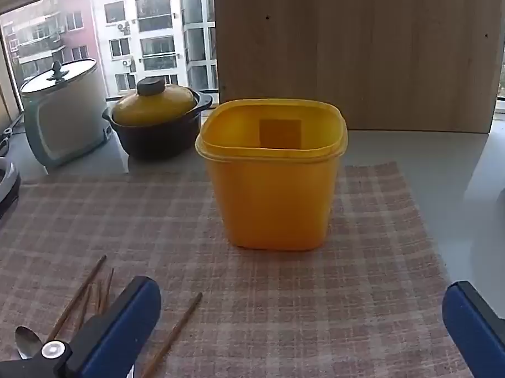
I'd like the distance from the camera to the yellow bin. Roughly is fine. Tell me briefly.
It's roughly 30 cm from the lens.
So how long's the yellow bin? Roughly is fine. Tell me briefly.
Probably 17 cm.
For a 21 cm opening, is the yellow bin narrow enough? Yes or no?
Yes
